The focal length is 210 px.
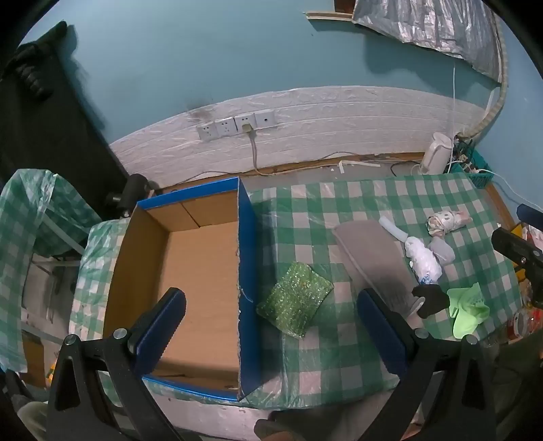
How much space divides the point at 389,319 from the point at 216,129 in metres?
0.92

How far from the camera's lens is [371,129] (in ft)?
2.71

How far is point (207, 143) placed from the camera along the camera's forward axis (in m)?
0.87

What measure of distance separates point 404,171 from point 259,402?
114.7cm

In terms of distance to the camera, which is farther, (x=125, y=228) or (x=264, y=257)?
(x=125, y=228)

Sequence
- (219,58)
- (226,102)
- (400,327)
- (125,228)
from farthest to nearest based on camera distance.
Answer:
(226,102), (219,58), (125,228), (400,327)

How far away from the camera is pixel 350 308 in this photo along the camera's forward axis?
0.30 metres

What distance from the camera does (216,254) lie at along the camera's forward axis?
1.271ft

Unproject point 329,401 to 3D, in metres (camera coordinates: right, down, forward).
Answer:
(0.083, 0.241, 0.207)

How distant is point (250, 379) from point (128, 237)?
1.048ft

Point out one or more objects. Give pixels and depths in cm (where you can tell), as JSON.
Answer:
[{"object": "black cloth", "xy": [430, 299], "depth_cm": 23.7}, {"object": "grey pillow", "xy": [373, 261], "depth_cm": 29.2}, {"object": "light green bag", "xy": [468, 314]}, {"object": "open blue cardboard box", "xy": [247, 271]}]

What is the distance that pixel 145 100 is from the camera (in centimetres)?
63.9

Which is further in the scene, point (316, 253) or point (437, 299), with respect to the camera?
point (316, 253)

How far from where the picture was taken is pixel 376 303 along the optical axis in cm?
8.8

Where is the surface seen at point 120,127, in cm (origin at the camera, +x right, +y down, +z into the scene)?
(-69.8, -47.6, 70.7)

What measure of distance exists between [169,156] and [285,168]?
585mm

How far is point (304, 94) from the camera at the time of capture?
0.70 meters

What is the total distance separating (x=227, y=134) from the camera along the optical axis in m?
0.84
